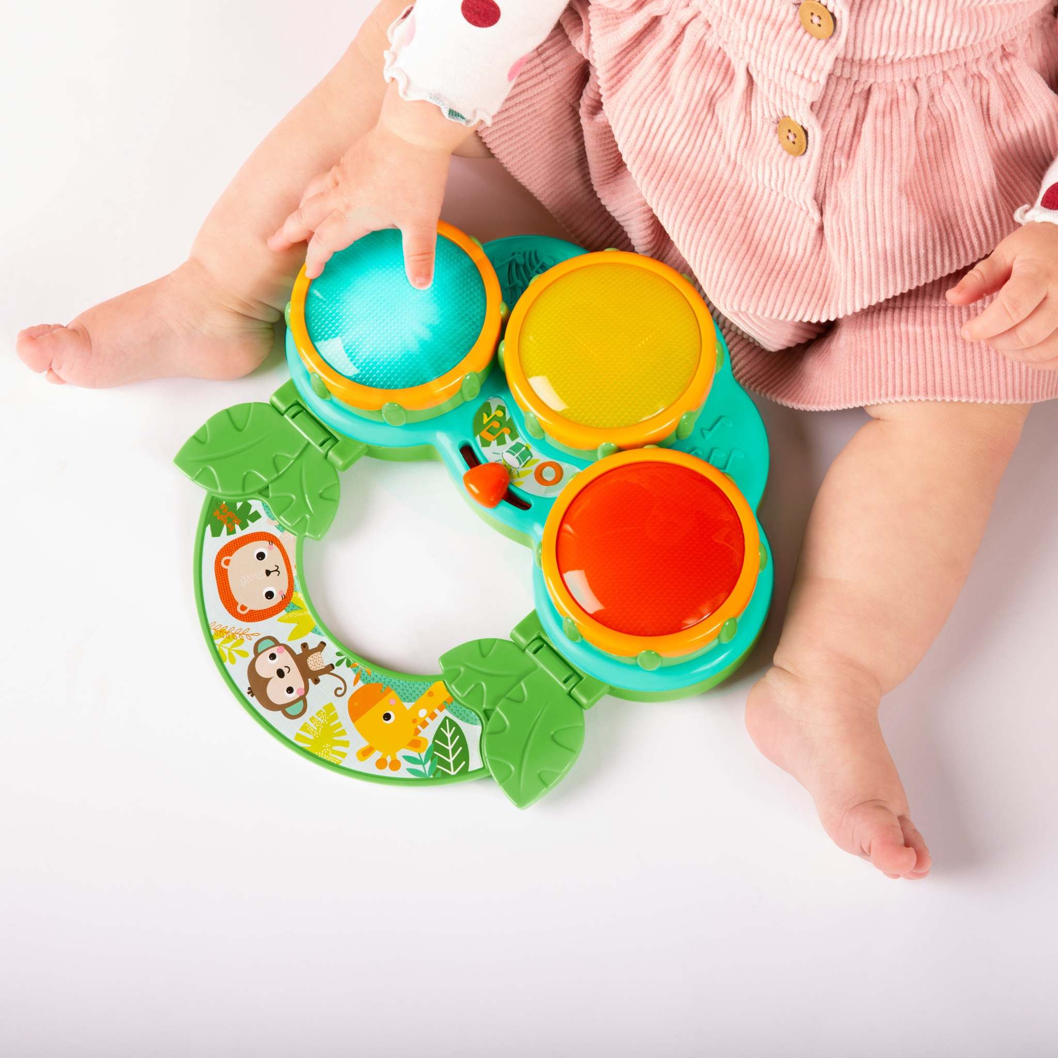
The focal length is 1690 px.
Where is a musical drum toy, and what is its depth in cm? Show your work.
Position in the image: (535, 460)
Edges: (218, 659), (726, 367)
Size in the image = √((726 − 218)² + (659 − 367)²) = 586 px
True size ≈ 26.0 cm
Depth = focal length × true size / size in the image = 1690 × 26.0 / 586 = 75.0 cm
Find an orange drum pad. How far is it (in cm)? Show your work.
Position in the image: (652, 553)
Edges: (542, 563), (758, 542)
Size in the image = √((758 − 542)² + (563 − 542)²) = 217 px
True size ≈ 9.1 cm
Depth = focal length × true size / size in the image = 1690 × 9.1 / 217 = 70.9 cm
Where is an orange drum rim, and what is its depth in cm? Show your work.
Position in the image: (672, 639)
Edges: (543, 569), (759, 557)
Size in the image = √((759 − 543)² + (569 − 557)²) = 216 px
True size ≈ 9.0 cm
Depth = focal length × true size / size in the image = 1690 × 9.0 / 216 = 70.4 cm
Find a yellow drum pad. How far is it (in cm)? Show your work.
Position in the image: (610, 350)
Edges: (504, 363), (714, 338)
Size in the image = √((714 − 504)² + (363 − 338)²) = 211 px
True size ≈ 9.3 cm
Depth = focal length × true size / size in the image = 1690 × 9.3 / 211 = 74.5 cm
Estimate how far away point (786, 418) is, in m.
0.808
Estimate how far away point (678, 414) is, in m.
0.734
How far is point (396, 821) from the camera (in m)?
0.738
